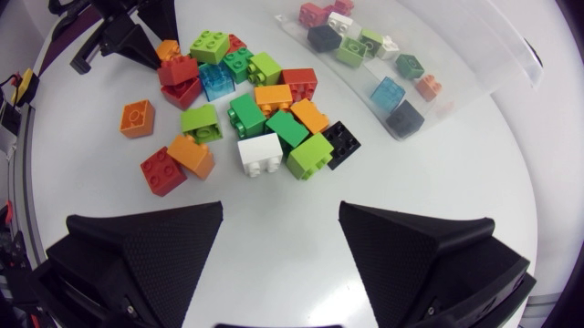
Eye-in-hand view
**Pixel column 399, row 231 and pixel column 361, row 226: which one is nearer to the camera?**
Pixel column 399, row 231

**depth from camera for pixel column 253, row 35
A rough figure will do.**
247 mm

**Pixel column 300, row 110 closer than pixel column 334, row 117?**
Yes

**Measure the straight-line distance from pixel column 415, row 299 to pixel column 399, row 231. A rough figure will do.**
24 mm

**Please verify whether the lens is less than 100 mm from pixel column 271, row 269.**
No

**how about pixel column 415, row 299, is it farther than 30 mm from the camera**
Yes

